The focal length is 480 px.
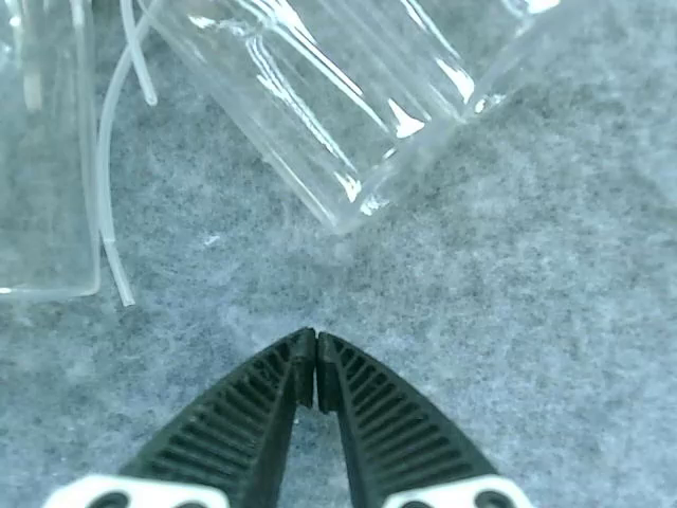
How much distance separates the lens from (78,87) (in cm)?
15.3

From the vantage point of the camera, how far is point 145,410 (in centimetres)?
13.7

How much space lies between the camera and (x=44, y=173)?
0.149 metres

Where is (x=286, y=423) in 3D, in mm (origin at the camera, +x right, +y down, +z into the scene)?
(-14, 36, 102)

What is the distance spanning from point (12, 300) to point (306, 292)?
9.0cm

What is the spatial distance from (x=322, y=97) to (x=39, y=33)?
9.8 cm

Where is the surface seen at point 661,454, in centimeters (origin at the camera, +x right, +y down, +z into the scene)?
(8.1, 5.2, 12.4)

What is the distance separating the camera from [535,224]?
0.444 ft

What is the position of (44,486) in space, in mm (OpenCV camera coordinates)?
(-88, 66, 136)

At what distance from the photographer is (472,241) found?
0.446 feet

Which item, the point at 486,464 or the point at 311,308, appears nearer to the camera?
the point at 486,464

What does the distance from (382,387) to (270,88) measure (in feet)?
0.319

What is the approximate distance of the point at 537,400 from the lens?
0.421ft

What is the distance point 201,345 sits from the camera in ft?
0.453

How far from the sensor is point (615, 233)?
5.24 inches

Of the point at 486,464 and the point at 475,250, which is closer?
the point at 486,464

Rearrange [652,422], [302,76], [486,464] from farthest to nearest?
[302,76] → [652,422] → [486,464]

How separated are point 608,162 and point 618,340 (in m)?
0.050

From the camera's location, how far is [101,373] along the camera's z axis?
0.139 meters

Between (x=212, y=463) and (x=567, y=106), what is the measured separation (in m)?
0.130

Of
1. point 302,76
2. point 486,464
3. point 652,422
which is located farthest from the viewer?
point 302,76
